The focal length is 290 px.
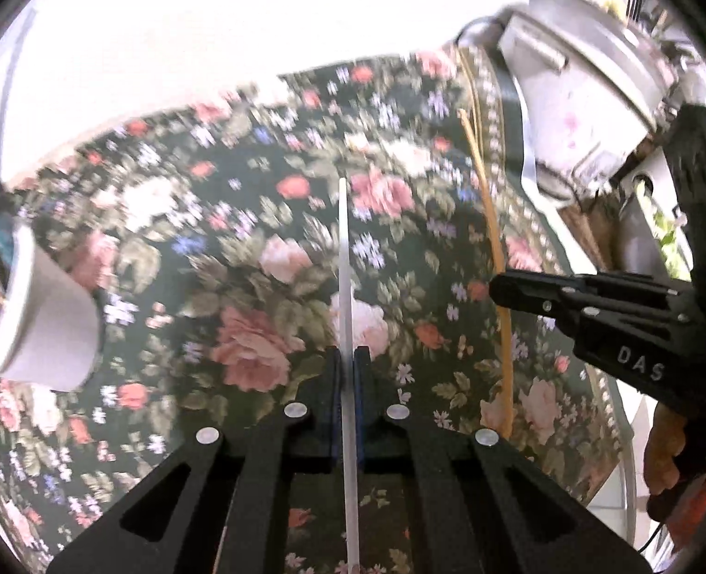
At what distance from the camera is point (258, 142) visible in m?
0.24

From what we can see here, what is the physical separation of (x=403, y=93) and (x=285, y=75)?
0.14m

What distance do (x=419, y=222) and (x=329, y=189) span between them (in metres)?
0.08

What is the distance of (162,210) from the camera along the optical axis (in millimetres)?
192

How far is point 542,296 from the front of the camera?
0.12 meters

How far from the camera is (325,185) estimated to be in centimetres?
23.4

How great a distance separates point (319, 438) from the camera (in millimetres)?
73

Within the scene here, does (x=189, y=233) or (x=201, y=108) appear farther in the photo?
(x=201, y=108)

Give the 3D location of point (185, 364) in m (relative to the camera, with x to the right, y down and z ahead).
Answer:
(-0.106, 0.050, 0.154)

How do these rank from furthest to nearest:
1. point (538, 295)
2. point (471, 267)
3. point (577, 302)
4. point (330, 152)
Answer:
1. point (330, 152)
2. point (471, 267)
3. point (538, 295)
4. point (577, 302)

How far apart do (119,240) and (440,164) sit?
0.32 metres

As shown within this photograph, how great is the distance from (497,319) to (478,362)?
1.77 inches

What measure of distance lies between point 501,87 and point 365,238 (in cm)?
25.1

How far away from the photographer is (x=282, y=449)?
65mm

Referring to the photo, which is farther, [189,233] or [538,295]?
[189,233]

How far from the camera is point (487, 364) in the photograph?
0.626 ft

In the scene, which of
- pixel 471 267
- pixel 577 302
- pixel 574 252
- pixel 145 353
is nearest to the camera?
pixel 577 302

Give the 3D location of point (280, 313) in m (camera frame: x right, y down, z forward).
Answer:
(-0.048, 0.018, 0.182)

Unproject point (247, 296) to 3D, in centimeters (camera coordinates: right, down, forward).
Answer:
(-7.0, 0.7, 18.2)

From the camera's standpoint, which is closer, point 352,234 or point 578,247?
point 352,234

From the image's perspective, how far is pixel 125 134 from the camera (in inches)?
7.97

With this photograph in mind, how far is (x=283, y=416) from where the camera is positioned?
0.08m

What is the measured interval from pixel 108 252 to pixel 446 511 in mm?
260
